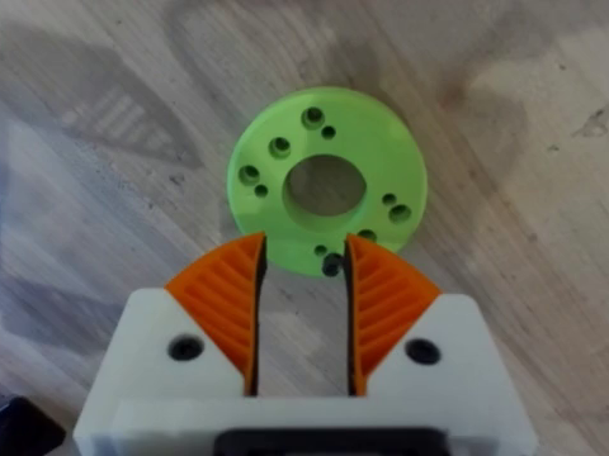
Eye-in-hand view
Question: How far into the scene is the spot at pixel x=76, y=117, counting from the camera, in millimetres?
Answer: 215 mm

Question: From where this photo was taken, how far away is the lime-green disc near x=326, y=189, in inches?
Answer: 8.6 in

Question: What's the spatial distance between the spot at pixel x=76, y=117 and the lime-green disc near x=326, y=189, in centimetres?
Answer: 12.3 cm

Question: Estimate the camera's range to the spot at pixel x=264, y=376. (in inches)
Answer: 11.2 in

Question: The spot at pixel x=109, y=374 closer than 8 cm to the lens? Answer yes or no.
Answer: no

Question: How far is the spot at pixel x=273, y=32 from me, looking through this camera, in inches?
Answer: 7.5 in

